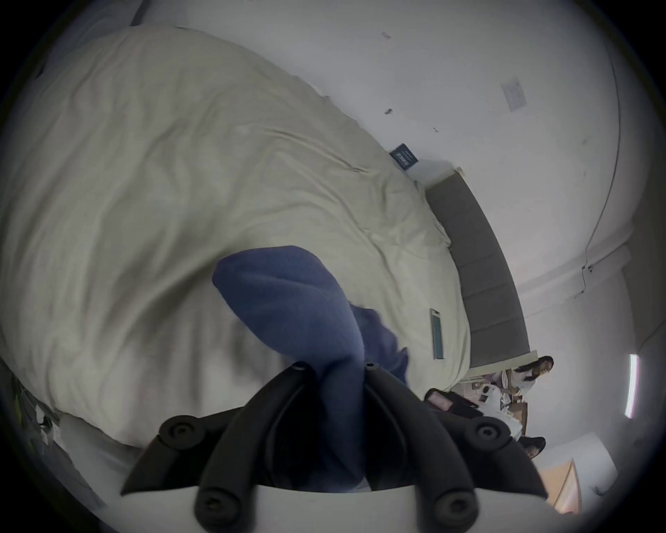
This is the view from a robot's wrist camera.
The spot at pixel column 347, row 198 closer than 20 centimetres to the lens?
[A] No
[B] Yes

[A] No

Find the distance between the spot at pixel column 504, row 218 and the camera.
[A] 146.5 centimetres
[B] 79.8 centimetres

[A] 146.5 centimetres

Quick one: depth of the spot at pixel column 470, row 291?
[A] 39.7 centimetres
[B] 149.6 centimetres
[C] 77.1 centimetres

[C] 77.1 centimetres

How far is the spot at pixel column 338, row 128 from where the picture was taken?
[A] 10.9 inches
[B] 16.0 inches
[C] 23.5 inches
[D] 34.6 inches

[C] 23.5 inches

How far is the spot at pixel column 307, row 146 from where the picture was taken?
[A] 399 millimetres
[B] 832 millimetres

[A] 399 millimetres

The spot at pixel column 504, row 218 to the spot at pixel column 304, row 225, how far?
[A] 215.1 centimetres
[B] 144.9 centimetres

[A] 215.1 centimetres

